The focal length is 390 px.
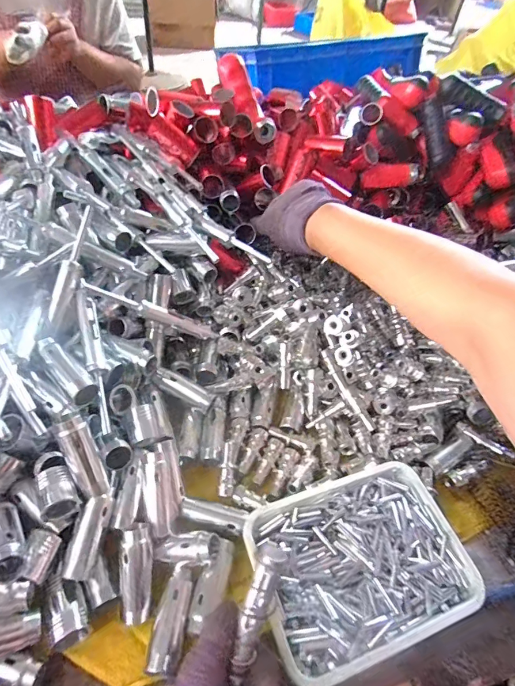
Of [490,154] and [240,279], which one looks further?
[490,154]

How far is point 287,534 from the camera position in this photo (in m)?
0.342

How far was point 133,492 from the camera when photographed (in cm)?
34.7

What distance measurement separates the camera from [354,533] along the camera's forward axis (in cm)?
33.8

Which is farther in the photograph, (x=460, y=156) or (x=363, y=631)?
(x=460, y=156)

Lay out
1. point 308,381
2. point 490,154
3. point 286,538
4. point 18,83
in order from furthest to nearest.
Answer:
point 18,83 → point 490,154 → point 308,381 → point 286,538

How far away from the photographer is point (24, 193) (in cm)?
39.9

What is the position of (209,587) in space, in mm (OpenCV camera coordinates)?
(-39, 202, 321)

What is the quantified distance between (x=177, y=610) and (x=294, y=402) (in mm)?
230

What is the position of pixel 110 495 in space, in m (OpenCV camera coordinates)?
(-0.124, 0.129, 0.331)

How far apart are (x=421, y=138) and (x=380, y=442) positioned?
0.492 meters

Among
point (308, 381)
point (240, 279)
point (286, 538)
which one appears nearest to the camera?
point (286, 538)

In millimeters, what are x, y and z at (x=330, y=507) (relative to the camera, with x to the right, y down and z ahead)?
(65, 148, 350)

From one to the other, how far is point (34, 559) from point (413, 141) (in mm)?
721

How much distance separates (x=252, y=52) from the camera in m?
0.741

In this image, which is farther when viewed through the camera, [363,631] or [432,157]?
[432,157]

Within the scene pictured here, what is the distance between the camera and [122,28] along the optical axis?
1.067m

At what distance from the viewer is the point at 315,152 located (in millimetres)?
544

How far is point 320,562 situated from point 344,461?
109 millimetres

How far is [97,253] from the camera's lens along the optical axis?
395 millimetres

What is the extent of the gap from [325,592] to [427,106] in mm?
671

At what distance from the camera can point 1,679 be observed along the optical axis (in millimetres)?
272

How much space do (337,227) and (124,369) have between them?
24.9 cm
